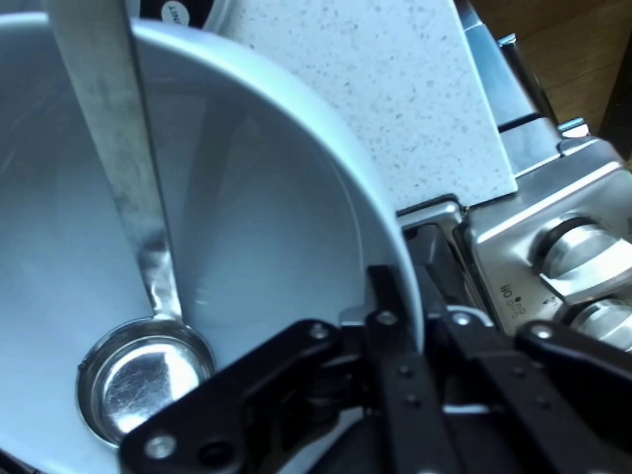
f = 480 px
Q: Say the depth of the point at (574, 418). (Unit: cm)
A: about 8.2 centimeters
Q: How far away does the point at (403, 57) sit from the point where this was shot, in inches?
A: about 10.7 inches
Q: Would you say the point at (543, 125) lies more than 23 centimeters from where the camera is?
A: yes
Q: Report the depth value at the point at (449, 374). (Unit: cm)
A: about 11.0 centimeters
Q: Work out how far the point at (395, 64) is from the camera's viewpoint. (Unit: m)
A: about 0.275 meters
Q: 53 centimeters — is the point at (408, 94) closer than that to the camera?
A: yes
